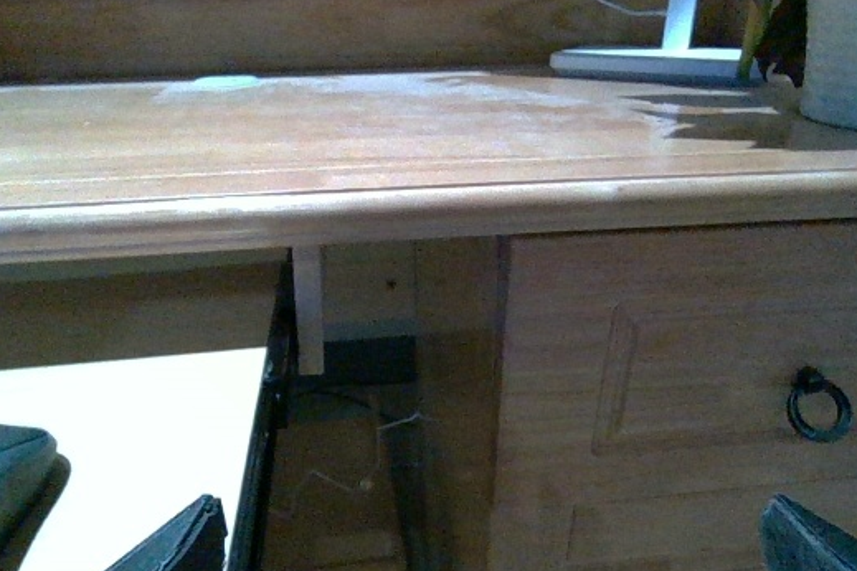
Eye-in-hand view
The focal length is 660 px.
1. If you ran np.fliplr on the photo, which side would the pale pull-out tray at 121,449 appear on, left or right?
right
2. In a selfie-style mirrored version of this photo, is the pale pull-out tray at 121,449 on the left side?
no
